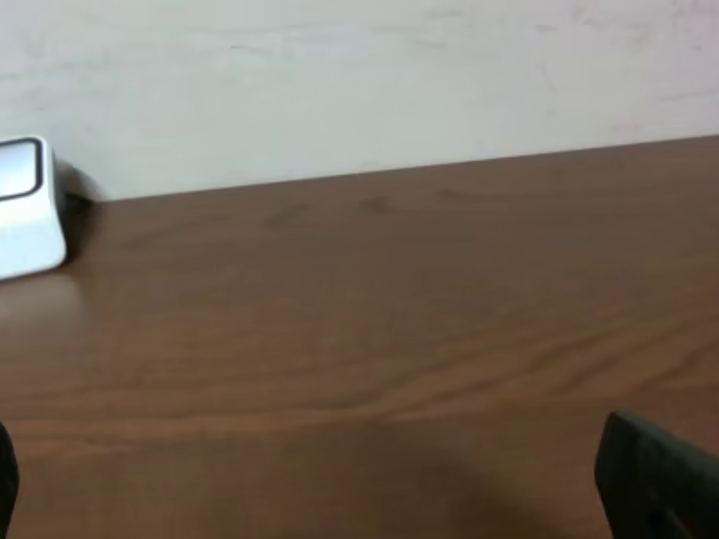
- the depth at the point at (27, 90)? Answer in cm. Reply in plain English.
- From where the picture was taken, the point at (27, 90) is about 51.9cm away.
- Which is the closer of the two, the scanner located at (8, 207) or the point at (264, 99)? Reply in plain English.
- When the scanner located at (8, 207) and the point at (264, 99) are compared by distance to the camera, the closer is the scanner located at (8, 207).
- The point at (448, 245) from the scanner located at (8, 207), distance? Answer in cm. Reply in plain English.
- The 3D distance between the point at (448, 245) and the scanner located at (8, 207) comes to 36.1cm.
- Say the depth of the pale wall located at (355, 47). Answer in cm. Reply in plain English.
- The camera is separated from the pale wall located at (355, 47) by 54.6cm.
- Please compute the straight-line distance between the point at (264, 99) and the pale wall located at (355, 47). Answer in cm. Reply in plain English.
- Measured in 3D, the distance from the point at (264, 99) to the pale wall located at (355, 47) is 10.0cm.
